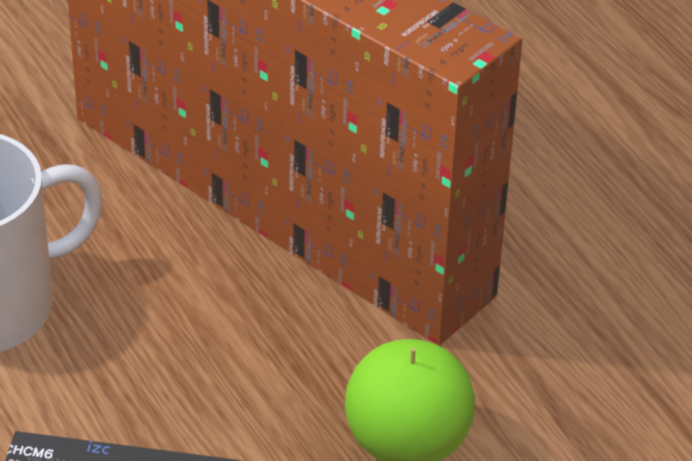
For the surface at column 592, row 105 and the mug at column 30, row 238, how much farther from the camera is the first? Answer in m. 0.20 m
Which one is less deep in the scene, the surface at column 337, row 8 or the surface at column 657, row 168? the surface at column 337, row 8
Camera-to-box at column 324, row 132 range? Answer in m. 1.25 m
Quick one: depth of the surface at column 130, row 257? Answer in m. 1.34 m
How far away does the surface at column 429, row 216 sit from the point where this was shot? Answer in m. 1.23 m
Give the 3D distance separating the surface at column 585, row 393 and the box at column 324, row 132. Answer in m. 0.21 m
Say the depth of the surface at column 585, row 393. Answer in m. 1.27 m
